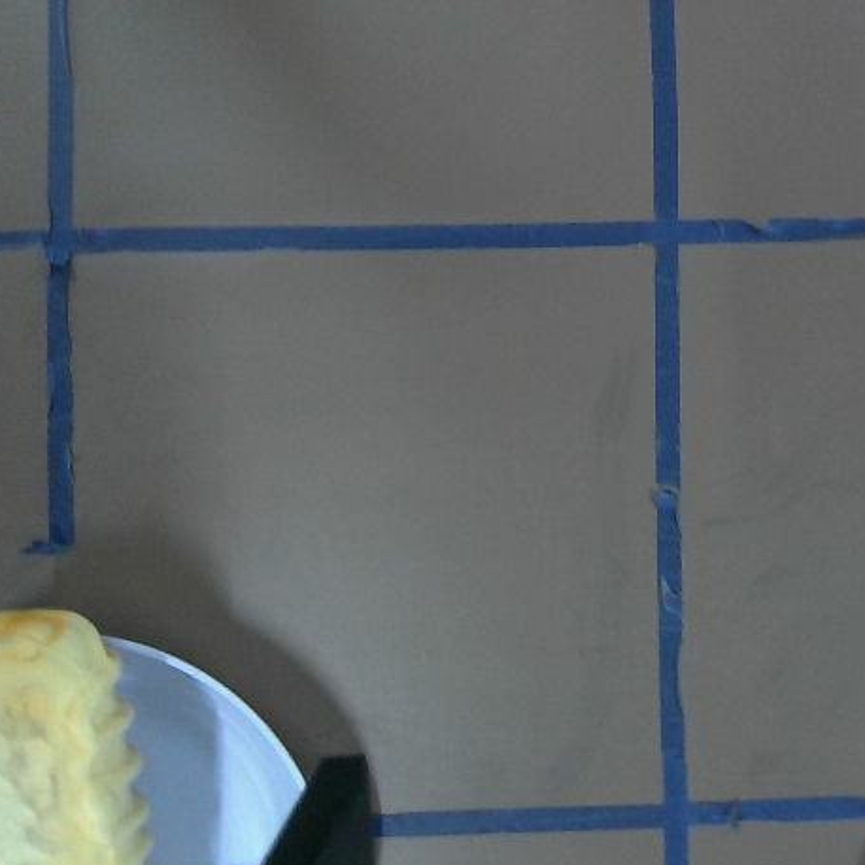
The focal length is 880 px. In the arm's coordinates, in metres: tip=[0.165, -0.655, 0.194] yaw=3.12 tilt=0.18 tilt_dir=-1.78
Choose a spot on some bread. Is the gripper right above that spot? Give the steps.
Bread: pixel (51, 811)
Where the gripper would land: (581, 627)
Error right in the image ≈ -0.183 m
Error up in the image ≈ -0.049 m
Image right, in the arm's axes = (cos(yaw), sin(yaw)) = (cos(3.12), sin(3.12)) = (-1.000, 0.022)
Image up, in the arm's axes = (-sin(yaw), cos(yaw)) = (-0.022, -1.000)
Move = error right × image right + error up × image up = -0.183 × (-1.000, 0.022) + (-0.049) × (-0.022, -1.000) = (0.184, 0.045) m
New position = tip + move = (0.165, -0.655) + (0.184, 0.045) = (0.349, -0.610) m
Distance to move = √(0.184² + 0.045²) = 0.189 m
Lined up (within 0.02 m)? 0.189 ≥ 0.02, so no
